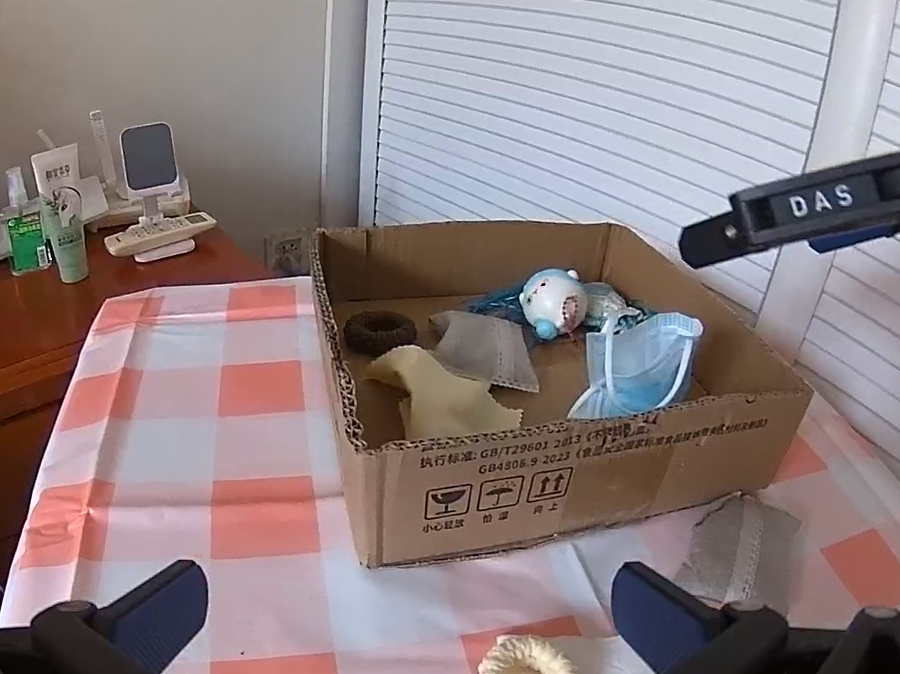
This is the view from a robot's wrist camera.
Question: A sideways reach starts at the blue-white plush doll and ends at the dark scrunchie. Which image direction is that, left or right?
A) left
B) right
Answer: A)

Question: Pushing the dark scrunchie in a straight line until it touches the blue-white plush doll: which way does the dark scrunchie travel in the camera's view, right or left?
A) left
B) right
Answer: B)

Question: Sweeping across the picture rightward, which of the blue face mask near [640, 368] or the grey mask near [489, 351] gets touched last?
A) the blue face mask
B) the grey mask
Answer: A)

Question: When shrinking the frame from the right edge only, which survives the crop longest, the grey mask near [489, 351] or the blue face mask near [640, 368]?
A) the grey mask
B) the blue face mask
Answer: A)

